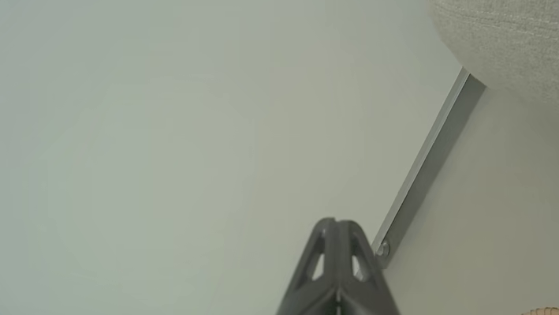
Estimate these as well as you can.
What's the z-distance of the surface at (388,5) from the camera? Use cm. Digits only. 64.4
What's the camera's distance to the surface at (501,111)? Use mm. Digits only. 684
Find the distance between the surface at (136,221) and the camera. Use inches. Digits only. 29.6
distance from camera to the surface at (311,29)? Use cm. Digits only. 64.9
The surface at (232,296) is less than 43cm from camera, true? No.
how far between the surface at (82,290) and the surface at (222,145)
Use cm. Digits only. 42.6
